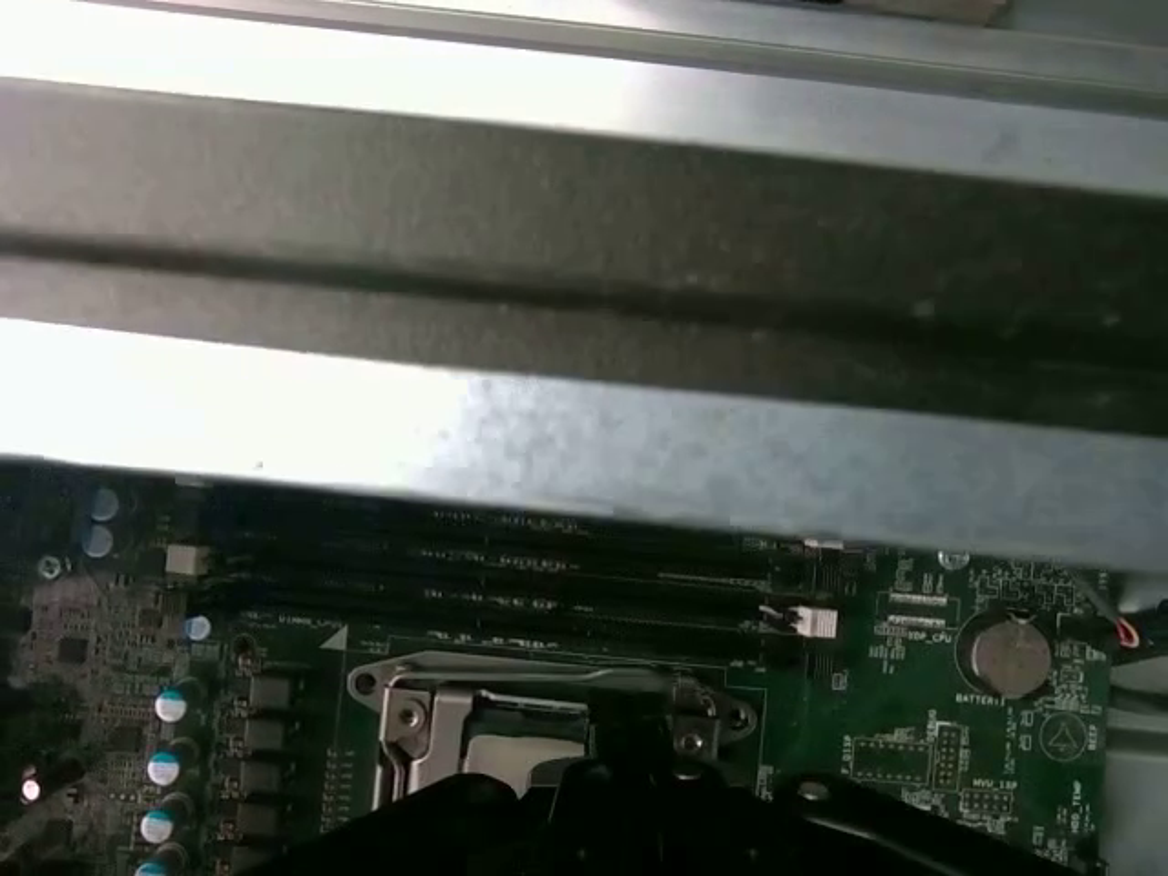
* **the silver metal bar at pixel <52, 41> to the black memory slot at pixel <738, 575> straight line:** 24.7 centimeters.
